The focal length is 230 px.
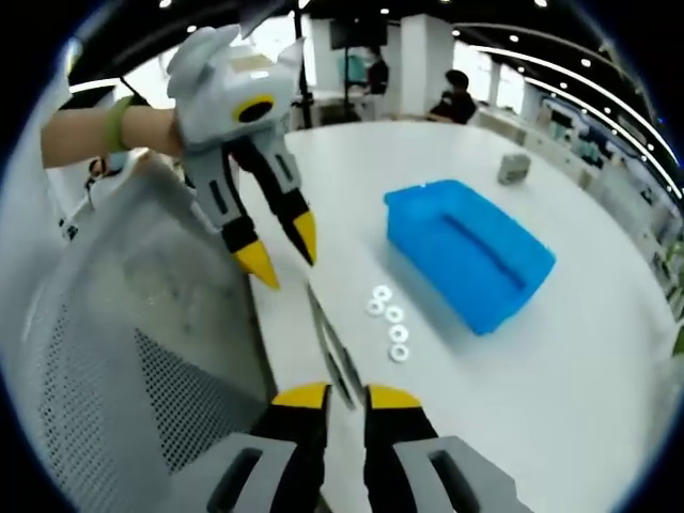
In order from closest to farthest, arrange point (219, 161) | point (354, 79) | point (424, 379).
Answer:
point (219, 161) < point (424, 379) < point (354, 79)

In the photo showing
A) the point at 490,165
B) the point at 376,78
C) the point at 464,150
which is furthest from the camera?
the point at 376,78

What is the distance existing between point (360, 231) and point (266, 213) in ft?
0.46

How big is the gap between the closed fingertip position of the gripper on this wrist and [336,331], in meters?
0.06

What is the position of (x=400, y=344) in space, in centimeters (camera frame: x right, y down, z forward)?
(4.5, 5.8, 17.3)

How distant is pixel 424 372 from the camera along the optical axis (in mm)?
158

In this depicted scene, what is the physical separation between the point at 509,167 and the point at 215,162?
1.643 ft

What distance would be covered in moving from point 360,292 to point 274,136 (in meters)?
0.16

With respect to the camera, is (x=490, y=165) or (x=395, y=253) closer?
(x=395, y=253)

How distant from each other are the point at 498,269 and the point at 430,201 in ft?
0.38

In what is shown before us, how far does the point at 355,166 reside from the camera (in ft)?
1.30

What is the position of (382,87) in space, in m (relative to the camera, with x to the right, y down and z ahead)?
(0.369, -1.857, 1.682)

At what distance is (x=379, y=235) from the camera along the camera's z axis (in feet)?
0.86

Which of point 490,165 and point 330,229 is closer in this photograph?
point 330,229

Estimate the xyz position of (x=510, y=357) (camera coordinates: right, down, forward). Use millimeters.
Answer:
(150, 77, 155)

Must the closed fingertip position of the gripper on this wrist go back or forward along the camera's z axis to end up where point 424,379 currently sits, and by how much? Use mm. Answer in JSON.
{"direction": "forward", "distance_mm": 28}

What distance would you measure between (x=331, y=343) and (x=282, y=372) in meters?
0.05

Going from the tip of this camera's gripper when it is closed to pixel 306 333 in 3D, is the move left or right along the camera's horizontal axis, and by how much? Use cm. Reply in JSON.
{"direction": "left", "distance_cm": 3.7}

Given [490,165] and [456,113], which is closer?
[490,165]

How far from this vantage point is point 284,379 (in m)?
0.16

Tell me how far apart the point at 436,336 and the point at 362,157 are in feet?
1.28

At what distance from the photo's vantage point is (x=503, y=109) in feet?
9.65

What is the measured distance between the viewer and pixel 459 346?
169mm

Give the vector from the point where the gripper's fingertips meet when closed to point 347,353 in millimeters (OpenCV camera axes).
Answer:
(-2, 2, 45)

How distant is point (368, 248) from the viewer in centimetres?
24.8

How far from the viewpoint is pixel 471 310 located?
0.17 metres

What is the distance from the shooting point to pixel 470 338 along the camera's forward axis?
0.17m
